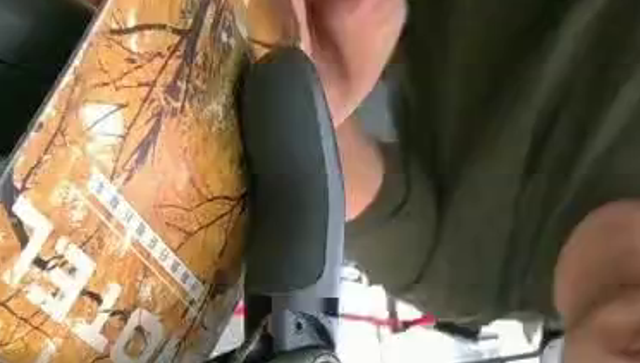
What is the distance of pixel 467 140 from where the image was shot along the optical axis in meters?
0.784

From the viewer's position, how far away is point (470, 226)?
0.766 metres

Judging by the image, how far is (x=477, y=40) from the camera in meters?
0.806

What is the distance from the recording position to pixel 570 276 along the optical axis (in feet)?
2.303

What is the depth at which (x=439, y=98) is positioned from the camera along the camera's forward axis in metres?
0.808

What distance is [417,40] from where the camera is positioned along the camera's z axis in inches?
33.40

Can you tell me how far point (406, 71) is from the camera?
0.854 meters

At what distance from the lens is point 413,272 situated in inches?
30.92

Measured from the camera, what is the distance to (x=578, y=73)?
0.770m
